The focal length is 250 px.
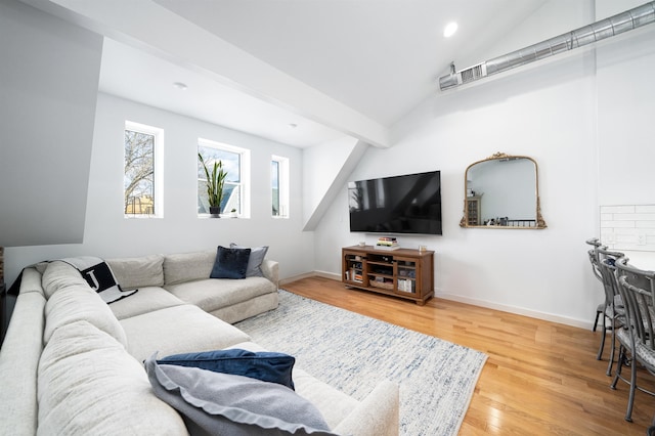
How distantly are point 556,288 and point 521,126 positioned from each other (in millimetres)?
1943

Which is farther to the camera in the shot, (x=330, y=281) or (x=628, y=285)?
(x=330, y=281)

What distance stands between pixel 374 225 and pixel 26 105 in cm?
395

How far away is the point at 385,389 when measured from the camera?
0.94m

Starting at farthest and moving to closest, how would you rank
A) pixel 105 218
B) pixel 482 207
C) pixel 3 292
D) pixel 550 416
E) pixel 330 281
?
1. pixel 330 281
2. pixel 482 207
3. pixel 105 218
4. pixel 3 292
5. pixel 550 416

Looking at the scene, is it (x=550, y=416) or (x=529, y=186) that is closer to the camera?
(x=550, y=416)

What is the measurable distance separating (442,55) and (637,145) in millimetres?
2157

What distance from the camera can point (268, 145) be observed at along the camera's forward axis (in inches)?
179

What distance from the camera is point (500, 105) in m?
3.21

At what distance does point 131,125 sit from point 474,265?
4.76 meters

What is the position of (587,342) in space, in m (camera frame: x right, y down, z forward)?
(2.51, 1.20, 2.43)

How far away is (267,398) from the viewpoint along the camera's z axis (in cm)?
67

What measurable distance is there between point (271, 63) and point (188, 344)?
2466mm

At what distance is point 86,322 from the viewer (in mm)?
1031

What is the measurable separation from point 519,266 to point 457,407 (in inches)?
85.7

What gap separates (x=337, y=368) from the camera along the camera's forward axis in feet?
6.82

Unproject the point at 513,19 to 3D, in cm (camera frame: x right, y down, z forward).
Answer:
(220, -235, 299)

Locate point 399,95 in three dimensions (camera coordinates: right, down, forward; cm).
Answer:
(102, -172, 355)

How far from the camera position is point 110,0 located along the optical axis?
1.55m

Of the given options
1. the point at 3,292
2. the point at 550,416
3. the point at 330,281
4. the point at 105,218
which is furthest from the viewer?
the point at 330,281

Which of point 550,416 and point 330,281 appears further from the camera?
point 330,281

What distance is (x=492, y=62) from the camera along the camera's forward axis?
288 cm

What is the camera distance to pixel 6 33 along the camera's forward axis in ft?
4.89
